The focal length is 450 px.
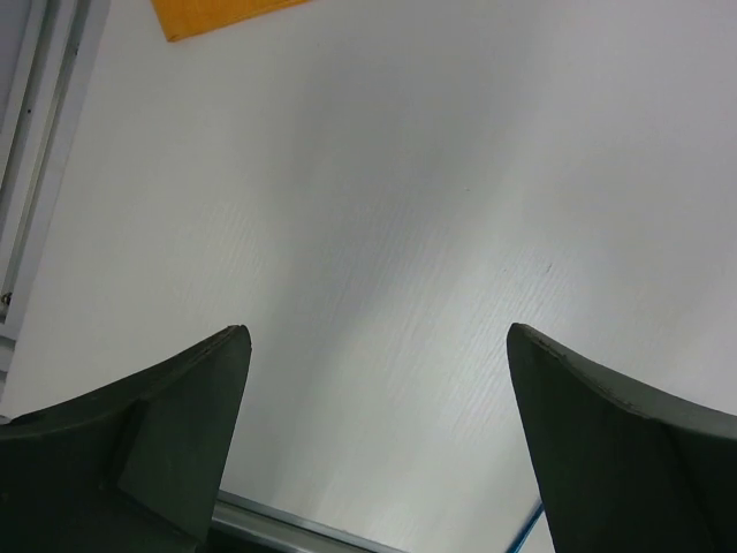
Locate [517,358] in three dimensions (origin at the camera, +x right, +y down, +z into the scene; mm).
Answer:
(44, 25, 138)

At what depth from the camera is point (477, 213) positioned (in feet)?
1.062

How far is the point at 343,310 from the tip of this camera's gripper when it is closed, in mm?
191

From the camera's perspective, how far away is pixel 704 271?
33.6cm

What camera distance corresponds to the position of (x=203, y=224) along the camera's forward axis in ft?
1.057

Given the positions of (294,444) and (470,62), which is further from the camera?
(294,444)

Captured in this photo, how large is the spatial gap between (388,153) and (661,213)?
0.204m

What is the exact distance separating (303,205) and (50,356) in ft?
0.752

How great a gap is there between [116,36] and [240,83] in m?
0.085

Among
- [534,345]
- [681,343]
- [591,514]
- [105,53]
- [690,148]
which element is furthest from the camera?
[681,343]

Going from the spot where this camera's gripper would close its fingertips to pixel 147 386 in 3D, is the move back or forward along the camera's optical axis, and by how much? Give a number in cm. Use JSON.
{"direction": "back", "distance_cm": 5.7}

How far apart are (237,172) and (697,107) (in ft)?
1.062

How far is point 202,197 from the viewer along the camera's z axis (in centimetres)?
31.8

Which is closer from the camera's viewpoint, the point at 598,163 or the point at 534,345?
the point at 534,345

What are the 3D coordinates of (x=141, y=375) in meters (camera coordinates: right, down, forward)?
(-0.052, 0.022, 0.100)

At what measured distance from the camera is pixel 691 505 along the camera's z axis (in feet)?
0.203

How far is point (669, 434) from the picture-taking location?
2.58 inches

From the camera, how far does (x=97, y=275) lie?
1.078 feet

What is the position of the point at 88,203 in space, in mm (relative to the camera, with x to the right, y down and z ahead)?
(-204, -53, 317)

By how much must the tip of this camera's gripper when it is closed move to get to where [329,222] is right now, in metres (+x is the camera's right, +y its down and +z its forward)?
(-0.033, -0.058, 0.174)

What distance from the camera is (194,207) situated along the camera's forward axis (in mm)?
319

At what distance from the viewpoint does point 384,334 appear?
1.128 feet

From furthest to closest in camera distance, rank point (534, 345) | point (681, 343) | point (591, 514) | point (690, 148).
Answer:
point (681, 343) → point (690, 148) → point (534, 345) → point (591, 514)

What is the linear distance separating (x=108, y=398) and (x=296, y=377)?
0.888 feet

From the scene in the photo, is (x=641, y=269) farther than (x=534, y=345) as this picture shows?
Yes

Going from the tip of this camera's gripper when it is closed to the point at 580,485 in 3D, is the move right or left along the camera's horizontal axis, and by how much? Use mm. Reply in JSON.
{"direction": "right", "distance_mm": 43}

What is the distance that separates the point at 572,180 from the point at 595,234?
4.4 centimetres
